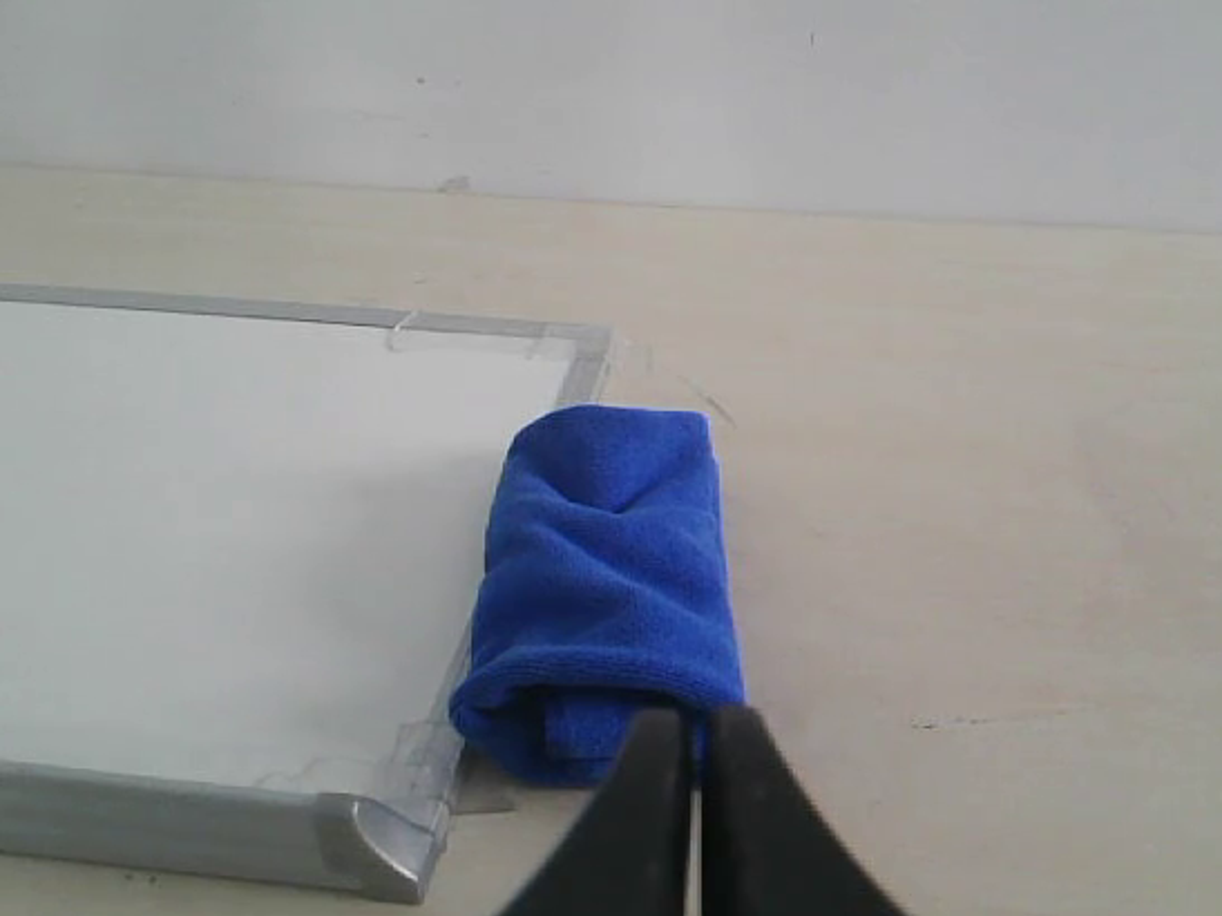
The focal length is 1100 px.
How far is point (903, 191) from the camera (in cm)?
64.2
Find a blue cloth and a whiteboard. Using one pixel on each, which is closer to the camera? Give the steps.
Blue cloth: pixel (604, 619), depth ≈ 30.3 cm
Whiteboard: pixel (246, 490), depth ≈ 43.2 cm
Compare the depths: 30.3 < 43.2
Closer: blue cloth
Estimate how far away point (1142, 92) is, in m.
0.59
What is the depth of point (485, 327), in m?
0.54
